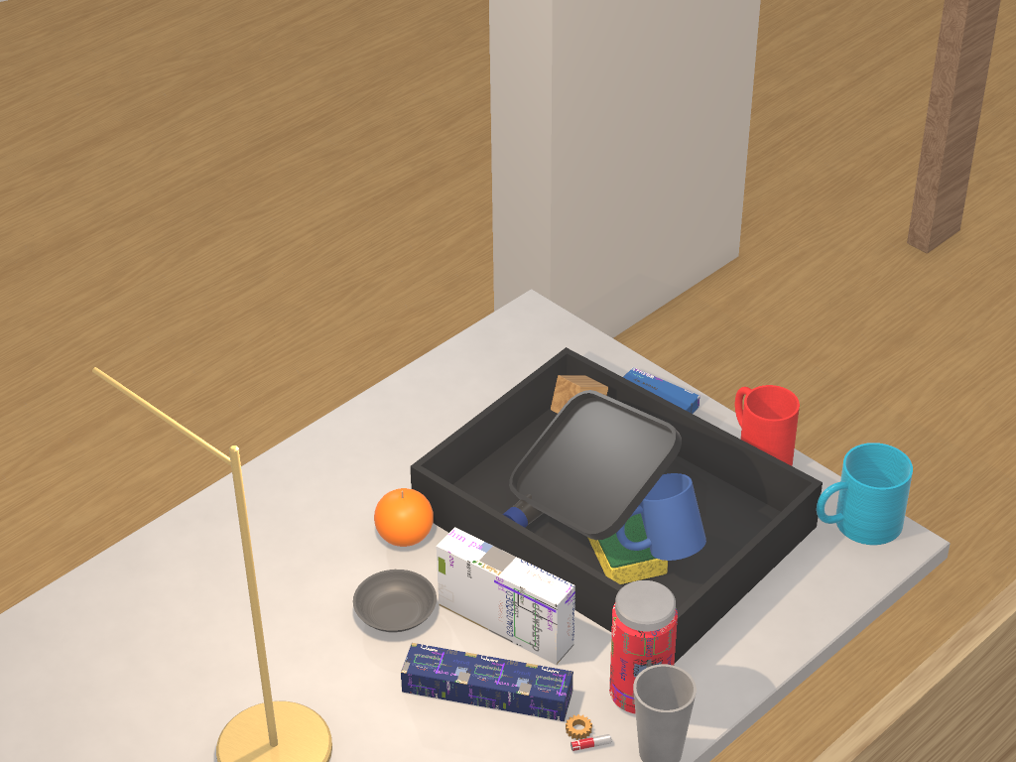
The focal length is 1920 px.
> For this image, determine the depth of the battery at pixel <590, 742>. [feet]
6.9
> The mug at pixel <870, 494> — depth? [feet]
7.5
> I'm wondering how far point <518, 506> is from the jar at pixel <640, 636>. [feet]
1.1
